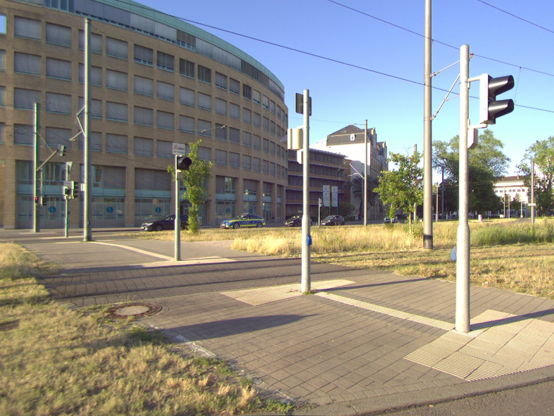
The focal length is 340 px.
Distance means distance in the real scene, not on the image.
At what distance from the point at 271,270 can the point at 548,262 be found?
26.2 feet

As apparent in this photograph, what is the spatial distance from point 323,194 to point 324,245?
5521 centimetres

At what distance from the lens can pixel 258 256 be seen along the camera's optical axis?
10.7m

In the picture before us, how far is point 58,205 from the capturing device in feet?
124

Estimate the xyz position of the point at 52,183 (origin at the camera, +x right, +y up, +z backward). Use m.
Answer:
(-23.96, 2.46, -37.51)

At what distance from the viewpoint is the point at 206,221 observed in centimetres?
4799

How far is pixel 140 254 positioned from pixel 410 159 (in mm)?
14059

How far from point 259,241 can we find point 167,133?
34621 millimetres

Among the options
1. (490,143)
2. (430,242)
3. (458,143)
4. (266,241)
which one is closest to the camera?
(458,143)

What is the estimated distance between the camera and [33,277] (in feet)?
24.8

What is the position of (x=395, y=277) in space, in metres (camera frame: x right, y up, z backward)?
(2.62, -1.47, -7.41)

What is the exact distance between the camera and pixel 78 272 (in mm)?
8074

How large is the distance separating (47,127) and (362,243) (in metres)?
37.0

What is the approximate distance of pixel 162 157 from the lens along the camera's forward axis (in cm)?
4303

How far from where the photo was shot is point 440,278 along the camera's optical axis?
7.41 m

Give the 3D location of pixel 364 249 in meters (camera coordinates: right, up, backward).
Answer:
(3.35, -1.52, -12.96)

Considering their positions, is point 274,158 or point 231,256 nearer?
point 231,256

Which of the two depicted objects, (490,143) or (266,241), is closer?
(266,241)

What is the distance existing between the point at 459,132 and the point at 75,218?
41.4 metres

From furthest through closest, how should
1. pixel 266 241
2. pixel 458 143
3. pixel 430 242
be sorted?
pixel 430 242 → pixel 266 241 → pixel 458 143

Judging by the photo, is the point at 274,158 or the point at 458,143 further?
the point at 274,158

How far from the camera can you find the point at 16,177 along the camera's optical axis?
119 ft

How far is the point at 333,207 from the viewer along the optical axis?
247 feet
